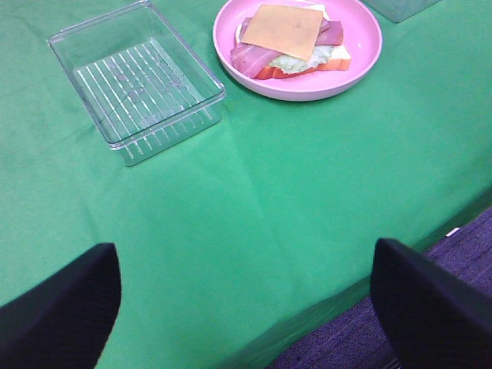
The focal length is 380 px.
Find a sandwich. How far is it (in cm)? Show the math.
Position in the image: (286, 41)
Edge pixels: (234, 44), (343, 36)
Size in the image = √((343 − 234)² + (44 − 36)²) = 109 px
Physical size ≈ 13.4 cm
Depth = focal length × physical size ÷ size in the image = 380 × 13.4 ÷ 109 = 46.7 cm
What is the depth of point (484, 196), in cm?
41.1
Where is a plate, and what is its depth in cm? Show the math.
Position in the image: (363, 38)
Edge pixels: (216, 50), (380, 50)
Size in the image = 380 − 216 = 164 px
Physical size ≈ 19.9 cm
Depth = focal length × physical size ÷ size in the image = 380 × 19.9 ÷ 164 = 46.1 cm
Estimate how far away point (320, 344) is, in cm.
102.6
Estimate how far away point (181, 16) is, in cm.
54.1
